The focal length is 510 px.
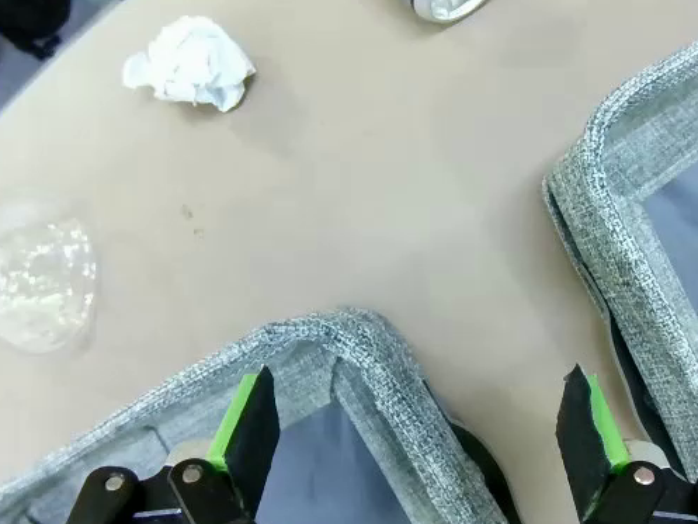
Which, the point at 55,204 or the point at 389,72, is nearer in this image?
the point at 389,72

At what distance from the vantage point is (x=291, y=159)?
0.842 ft

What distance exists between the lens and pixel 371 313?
0.773 feet

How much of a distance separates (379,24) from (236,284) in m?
0.157

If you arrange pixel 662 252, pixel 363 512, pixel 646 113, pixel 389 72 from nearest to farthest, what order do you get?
pixel 646 113 → pixel 662 252 → pixel 363 512 → pixel 389 72

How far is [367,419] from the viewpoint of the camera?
0.225m

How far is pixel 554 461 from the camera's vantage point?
213 millimetres

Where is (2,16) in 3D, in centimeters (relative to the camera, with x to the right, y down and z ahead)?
(-112.2, -76.7, 121.4)

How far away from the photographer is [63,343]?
0.280 meters

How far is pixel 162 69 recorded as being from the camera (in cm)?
23.6

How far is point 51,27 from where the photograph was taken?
139.1 centimetres

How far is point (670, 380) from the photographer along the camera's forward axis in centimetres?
15.4

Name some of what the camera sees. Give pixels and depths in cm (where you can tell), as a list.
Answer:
- clear crushed plastic bottle (27, 281)
- crumpled white wad (191, 65): 23.4 cm

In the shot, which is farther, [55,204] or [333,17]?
[55,204]

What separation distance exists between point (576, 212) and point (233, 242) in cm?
16.6

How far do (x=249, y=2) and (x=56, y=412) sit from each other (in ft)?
0.912

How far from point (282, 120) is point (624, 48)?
0.608 feet

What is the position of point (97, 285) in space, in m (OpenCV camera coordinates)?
(-0.149, 0.014, 0.277)
